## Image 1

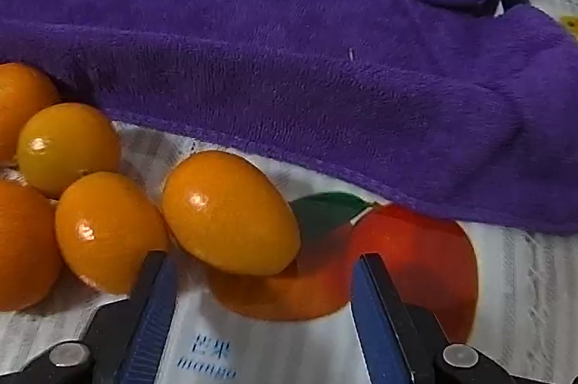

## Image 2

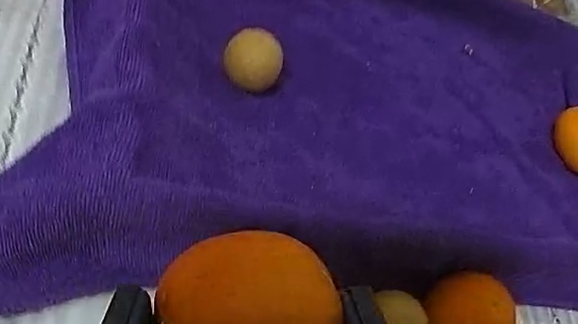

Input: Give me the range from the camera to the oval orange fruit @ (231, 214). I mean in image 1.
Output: Depth: 4.9 inches.
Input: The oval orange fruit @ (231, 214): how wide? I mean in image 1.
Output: 1.6 inches, roughly.
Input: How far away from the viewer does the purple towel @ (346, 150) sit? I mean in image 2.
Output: I'd estimate 10.2 inches.
